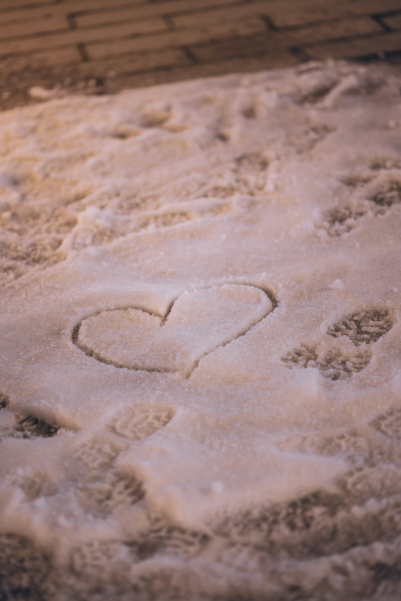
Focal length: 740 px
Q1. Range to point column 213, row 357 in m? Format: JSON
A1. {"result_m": 1.18}

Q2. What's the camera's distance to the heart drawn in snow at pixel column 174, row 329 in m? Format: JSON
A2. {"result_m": 1.23}

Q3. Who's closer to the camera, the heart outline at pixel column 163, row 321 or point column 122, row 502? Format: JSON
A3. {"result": "point column 122, row 502"}

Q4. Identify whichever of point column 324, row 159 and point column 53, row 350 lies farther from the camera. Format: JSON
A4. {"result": "point column 324, row 159"}

